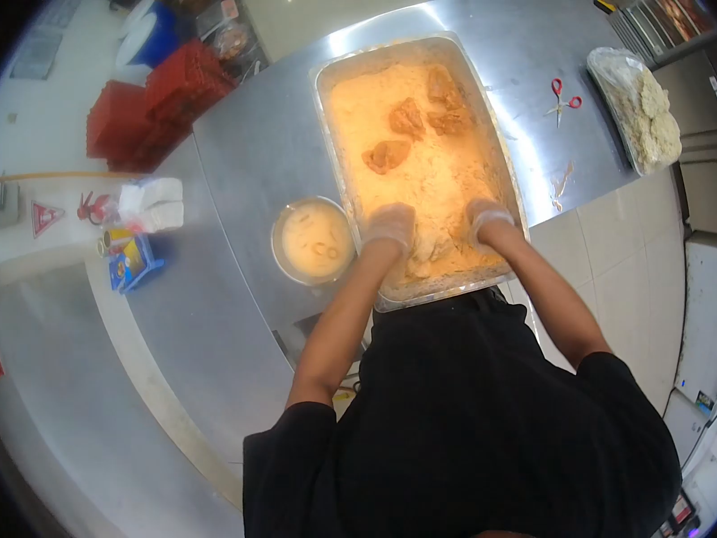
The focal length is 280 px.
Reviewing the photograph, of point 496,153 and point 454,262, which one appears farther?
point 454,262

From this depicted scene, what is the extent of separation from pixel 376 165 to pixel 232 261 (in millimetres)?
469

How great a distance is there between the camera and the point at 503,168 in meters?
0.441

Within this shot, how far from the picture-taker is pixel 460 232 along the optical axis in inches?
21.60

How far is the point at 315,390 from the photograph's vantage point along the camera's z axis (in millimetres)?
349

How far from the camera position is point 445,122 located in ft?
1.688

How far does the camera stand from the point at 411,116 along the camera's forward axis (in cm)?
52.0

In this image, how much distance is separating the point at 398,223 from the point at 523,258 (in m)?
0.210

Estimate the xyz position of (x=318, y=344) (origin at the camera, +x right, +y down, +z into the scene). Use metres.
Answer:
(-0.059, 0.109, 0.384)

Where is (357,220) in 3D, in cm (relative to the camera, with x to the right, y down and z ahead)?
(-0.2, -9.0, 50.9)

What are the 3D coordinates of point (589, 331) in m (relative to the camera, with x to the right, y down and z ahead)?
(0.340, 0.094, 0.293)

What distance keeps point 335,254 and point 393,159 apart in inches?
9.77

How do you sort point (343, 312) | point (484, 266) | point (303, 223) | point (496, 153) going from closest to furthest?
point (343, 312) < point (496, 153) < point (484, 266) < point (303, 223)

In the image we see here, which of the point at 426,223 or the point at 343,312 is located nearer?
the point at 343,312

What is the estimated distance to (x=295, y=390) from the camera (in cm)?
35.5

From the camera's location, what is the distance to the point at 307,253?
62.7 centimetres

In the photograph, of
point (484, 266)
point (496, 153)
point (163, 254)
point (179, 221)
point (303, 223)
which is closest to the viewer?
point (496, 153)

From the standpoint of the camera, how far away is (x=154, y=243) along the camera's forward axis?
0.786 meters

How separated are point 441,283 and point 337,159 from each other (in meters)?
0.315

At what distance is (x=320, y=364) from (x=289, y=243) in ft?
1.118

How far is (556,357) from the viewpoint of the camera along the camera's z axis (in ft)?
1.108

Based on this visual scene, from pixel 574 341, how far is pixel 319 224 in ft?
1.827

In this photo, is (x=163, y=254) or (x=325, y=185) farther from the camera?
(x=163, y=254)
